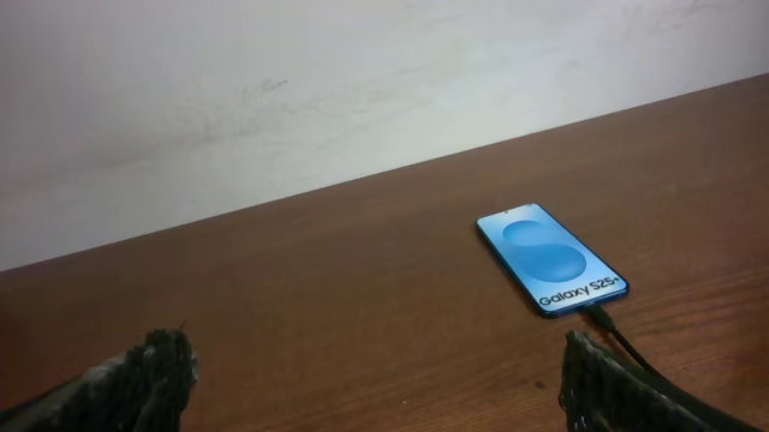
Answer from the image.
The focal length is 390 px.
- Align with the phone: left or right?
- right
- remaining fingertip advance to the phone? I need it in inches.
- 7.9 in
